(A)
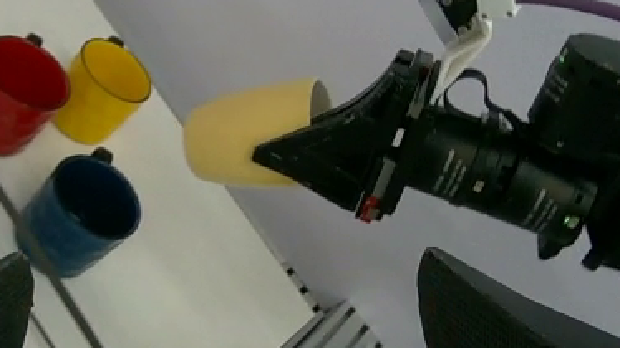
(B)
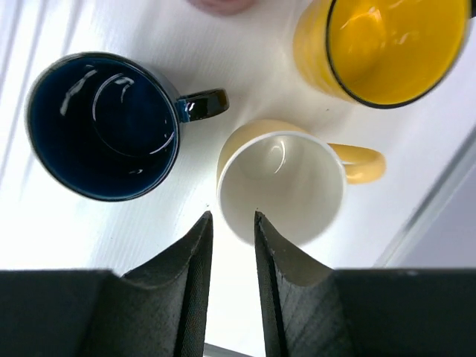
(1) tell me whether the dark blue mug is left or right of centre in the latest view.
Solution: left
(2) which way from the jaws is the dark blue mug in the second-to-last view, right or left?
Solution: left
